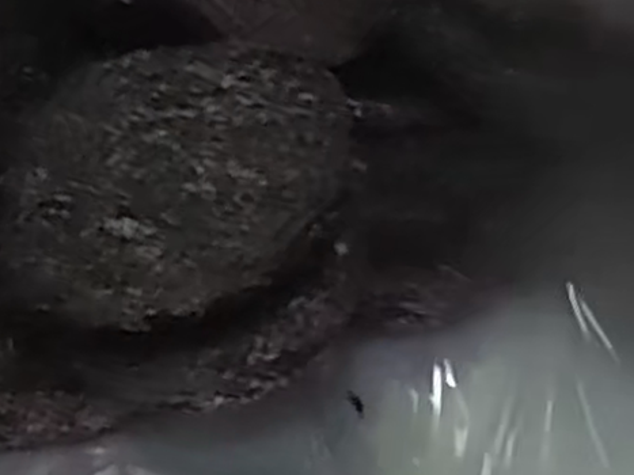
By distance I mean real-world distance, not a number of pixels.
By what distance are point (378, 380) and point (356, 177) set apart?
5.35 inches

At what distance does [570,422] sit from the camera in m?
0.616

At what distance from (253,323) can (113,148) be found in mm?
151

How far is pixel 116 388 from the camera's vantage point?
610 millimetres

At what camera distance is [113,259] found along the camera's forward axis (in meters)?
0.572

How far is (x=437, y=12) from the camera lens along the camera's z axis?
75.4 cm

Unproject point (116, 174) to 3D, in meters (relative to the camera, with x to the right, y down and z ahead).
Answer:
(-0.117, -0.037, 0.616)

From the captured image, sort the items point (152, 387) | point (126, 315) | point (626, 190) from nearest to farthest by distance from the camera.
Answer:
point (126, 315) → point (152, 387) → point (626, 190)

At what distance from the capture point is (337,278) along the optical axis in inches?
22.79

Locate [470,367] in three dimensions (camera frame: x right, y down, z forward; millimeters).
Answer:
(92, 77, 649)

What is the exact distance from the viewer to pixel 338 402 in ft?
2.045

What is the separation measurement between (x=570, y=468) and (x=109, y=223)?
0.937ft

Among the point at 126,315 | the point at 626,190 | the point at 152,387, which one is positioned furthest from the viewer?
the point at 626,190

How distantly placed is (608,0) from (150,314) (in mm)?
400

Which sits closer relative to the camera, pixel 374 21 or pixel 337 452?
pixel 337 452

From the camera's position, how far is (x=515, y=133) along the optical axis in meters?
0.725

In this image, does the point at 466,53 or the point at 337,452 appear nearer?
the point at 337,452

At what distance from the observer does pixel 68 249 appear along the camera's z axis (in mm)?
583

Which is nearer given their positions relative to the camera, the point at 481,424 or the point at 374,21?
the point at 481,424

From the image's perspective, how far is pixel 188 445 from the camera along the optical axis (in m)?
0.604

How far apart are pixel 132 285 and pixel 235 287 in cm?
5.6

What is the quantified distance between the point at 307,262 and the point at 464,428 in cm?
13.9

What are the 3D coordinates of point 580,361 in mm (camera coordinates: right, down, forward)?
(157, 74, 649)
